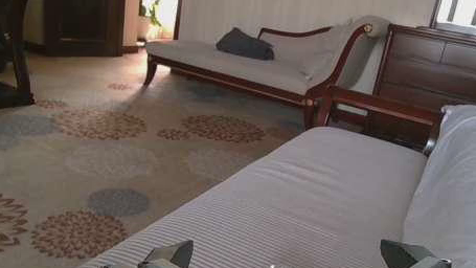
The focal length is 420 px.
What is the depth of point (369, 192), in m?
1.048
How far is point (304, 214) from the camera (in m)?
0.876
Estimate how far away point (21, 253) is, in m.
1.266
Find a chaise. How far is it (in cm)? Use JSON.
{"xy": [320, 59], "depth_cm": 303.2}
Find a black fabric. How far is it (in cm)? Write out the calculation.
Pixel: (236, 43)
Endpoints: (222, 38), (272, 49)
Span in pixels = sqrt((272 - 222)**2 + (49 - 38)**2) = 51 px
Real span ~ 44.1 cm
Depth = focal length * real span / span in pixels = 420 * 44.1 / 51 = 363.2 cm
